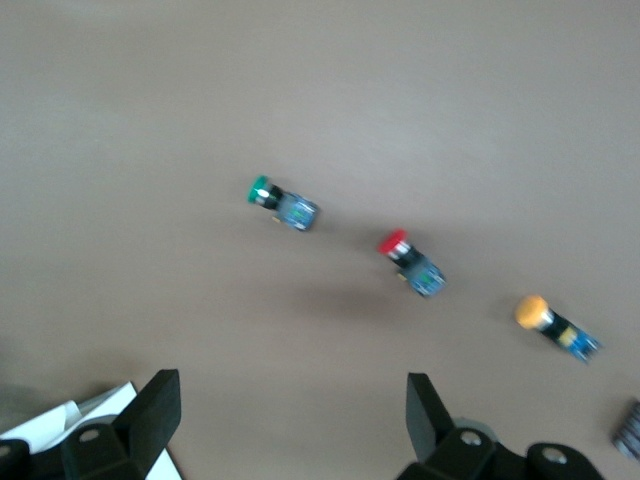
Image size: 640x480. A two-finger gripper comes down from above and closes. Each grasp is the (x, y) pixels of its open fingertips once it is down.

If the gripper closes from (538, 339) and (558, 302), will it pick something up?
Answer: Yes

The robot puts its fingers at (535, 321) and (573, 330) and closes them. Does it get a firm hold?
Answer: No

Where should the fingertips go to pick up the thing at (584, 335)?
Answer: [[539, 340], [568, 309]]

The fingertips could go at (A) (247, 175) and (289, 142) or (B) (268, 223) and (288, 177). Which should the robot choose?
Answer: B

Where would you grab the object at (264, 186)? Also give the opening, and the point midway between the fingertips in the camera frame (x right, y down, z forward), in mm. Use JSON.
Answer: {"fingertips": [[274, 223], [296, 183]], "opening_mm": 55, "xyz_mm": [-45, -45, 467]}

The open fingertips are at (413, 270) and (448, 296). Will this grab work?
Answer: No

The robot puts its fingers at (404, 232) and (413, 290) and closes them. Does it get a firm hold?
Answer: No

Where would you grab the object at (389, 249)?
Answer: [[391, 278], [429, 246]]

